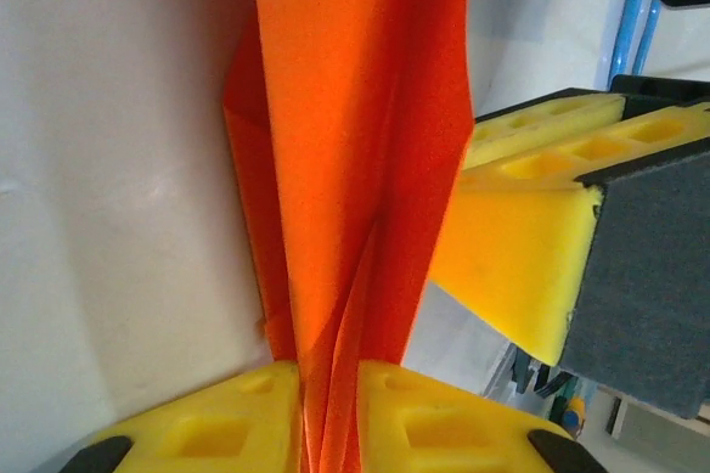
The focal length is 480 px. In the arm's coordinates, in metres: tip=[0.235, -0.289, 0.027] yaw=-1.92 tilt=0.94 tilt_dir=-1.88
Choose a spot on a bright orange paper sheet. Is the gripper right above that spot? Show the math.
Bright orange paper sheet: pixel (347, 100)
Where the gripper would land: (329, 383)
Error right in the picture ~ 0.005 m
Error up in the picture ~ 0.055 m
Picture right, in the arm's axes = (cos(yaw), sin(yaw)) = (cos(-1.92), sin(-1.92)) = (-0.342, -0.940)
Picture up, in the arm's axes = (-sin(yaw), cos(yaw)) = (0.940, -0.342)
Move = error right * picture right + error up * picture up = 0.005 * (-0.342, -0.940) + 0.055 * (0.940, -0.342) = (0.050, -0.024) m
Goal = tip + move = (0.235, -0.289) + (0.050, -0.024) = (0.285, -0.313) m
Distance to move = sqrt(0.050**2 + (-0.024)**2) = 0.055 m
Lined up (within 0.02 m)? 0.055 >= 0.02, so no
